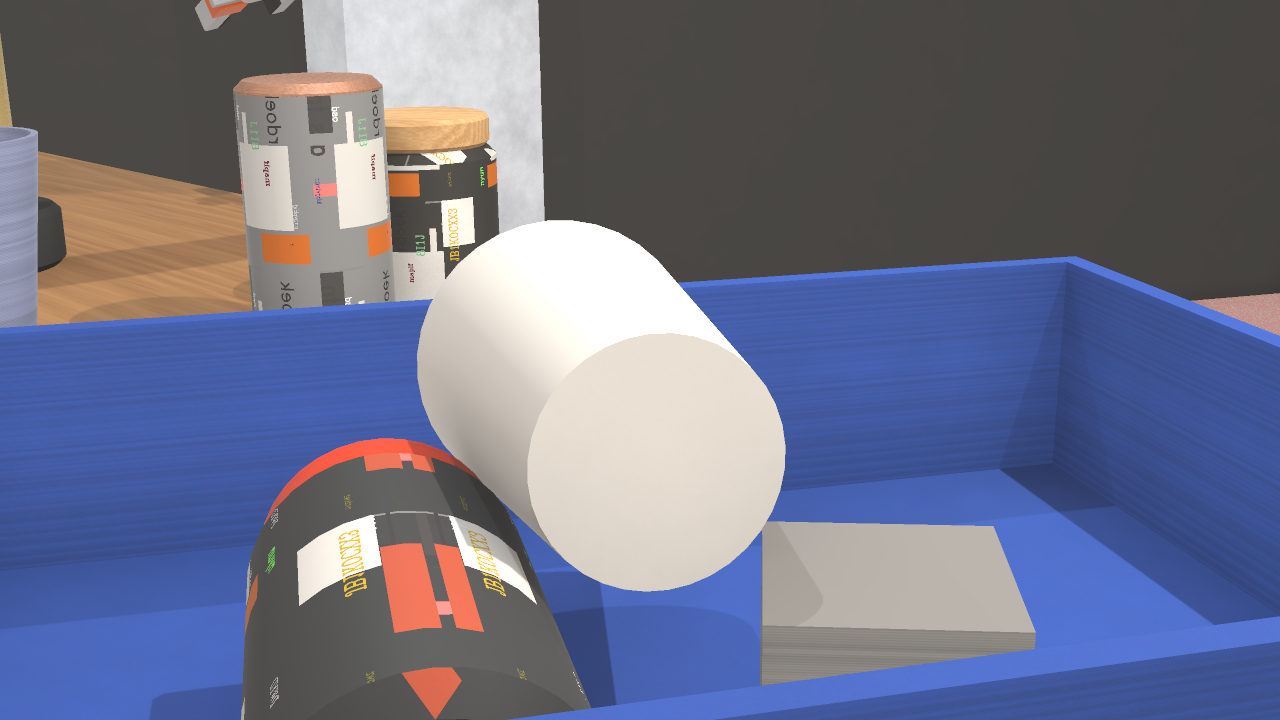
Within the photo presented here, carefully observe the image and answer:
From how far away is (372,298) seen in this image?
657 mm

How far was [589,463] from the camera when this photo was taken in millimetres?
290

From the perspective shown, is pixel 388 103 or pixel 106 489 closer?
pixel 106 489

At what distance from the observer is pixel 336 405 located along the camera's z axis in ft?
1.43

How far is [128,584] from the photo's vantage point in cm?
41.5

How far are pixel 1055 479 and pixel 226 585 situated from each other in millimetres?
272

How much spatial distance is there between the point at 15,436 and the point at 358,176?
0.25 metres

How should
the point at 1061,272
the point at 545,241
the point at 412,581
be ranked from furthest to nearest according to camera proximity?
1. the point at 1061,272
2. the point at 545,241
3. the point at 412,581

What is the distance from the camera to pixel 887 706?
208 mm

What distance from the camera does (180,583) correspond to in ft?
1.36

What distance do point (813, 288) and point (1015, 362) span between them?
0.08 m

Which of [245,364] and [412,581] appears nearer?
[412,581]

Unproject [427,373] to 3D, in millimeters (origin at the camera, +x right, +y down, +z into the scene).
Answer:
(-55, 4, 375)

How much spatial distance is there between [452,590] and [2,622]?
0.637 ft

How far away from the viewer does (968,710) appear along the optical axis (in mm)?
212

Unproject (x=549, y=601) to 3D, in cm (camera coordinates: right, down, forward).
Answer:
(-2.5, 6.8, 40.2)

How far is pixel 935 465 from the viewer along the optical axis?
1.613 ft
